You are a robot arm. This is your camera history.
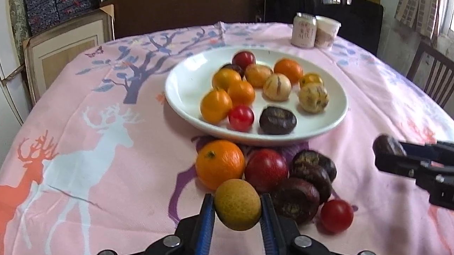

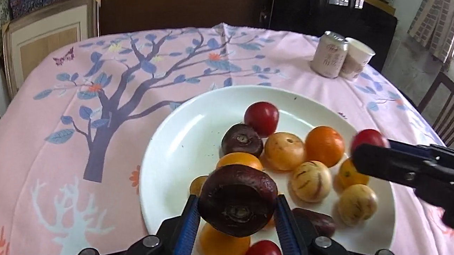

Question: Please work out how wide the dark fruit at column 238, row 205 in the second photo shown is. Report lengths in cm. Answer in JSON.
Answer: {"result_cm": 4.0}

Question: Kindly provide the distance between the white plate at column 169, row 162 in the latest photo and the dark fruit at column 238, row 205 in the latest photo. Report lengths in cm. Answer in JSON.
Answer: {"result_cm": 10.9}

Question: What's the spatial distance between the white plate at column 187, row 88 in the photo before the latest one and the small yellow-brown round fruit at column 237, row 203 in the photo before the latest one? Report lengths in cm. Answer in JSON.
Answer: {"result_cm": 23.9}

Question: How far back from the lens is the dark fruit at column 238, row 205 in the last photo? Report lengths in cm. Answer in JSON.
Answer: {"result_cm": 10.8}

